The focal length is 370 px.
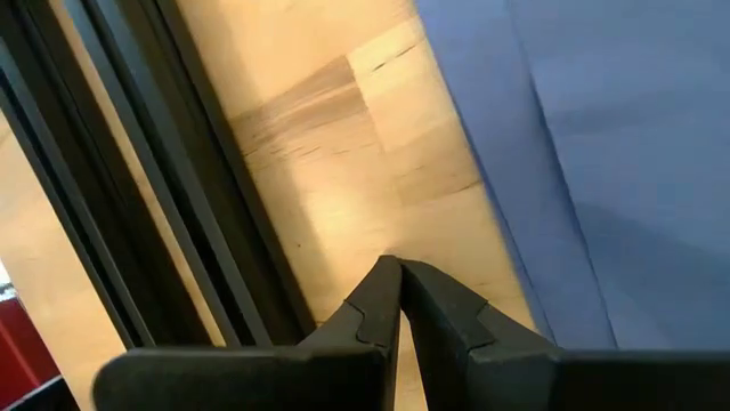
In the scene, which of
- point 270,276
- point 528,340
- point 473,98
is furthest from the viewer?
point 270,276

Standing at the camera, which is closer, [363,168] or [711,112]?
[711,112]

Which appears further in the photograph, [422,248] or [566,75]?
[422,248]

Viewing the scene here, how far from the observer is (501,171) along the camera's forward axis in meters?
0.088

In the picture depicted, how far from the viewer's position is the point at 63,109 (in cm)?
13.8

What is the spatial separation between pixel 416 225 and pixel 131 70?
9.8 cm

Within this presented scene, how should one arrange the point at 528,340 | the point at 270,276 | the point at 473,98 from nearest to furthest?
the point at 528,340, the point at 473,98, the point at 270,276

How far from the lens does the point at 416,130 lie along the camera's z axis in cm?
9.3

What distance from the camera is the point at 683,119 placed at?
0.072 metres

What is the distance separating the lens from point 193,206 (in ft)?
0.385

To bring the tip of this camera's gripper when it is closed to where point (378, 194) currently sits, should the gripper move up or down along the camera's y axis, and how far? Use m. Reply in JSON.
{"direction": "up", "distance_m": 0.023}

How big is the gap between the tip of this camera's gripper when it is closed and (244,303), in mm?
52

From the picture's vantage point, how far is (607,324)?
3.55 inches

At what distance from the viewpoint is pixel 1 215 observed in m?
0.193

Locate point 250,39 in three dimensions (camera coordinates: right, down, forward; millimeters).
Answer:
(-33, -48, 103)

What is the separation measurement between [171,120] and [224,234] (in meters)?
0.038

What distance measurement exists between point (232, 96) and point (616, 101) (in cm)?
10.0

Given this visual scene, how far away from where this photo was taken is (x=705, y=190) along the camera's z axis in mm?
75

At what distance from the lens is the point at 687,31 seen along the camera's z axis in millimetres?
68

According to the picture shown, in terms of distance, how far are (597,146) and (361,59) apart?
5.8cm

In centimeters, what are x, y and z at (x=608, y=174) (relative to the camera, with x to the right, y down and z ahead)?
(5.2, -0.8, 8.0)

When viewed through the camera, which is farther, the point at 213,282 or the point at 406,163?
the point at 213,282

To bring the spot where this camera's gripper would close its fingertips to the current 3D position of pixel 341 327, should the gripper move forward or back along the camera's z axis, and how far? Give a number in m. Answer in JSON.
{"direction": "back", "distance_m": 0.046}

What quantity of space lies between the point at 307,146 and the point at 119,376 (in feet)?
0.263

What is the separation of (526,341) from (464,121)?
0.167ft

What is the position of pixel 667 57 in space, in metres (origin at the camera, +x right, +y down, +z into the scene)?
(0.058, -0.029, 0.070)

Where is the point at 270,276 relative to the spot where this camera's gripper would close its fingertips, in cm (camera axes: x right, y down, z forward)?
(-4.3, 0.3, 1.4)
